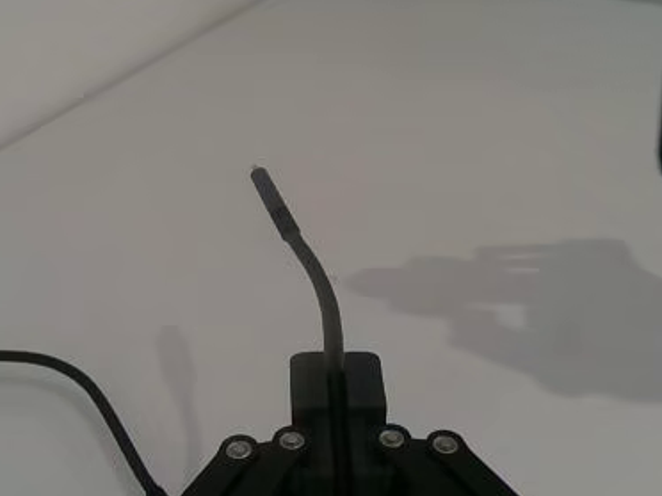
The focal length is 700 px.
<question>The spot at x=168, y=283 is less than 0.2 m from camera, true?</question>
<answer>No</answer>
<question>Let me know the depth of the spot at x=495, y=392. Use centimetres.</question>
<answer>29.1 cm</answer>
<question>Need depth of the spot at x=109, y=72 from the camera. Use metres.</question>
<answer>0.551 m</answer>
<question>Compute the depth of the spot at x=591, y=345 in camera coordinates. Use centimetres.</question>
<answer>31.0 cm</answer>
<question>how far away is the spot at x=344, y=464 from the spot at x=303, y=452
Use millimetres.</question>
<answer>9 mm</answer>
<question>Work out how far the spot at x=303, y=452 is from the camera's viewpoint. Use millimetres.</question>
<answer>144 mm</answer>
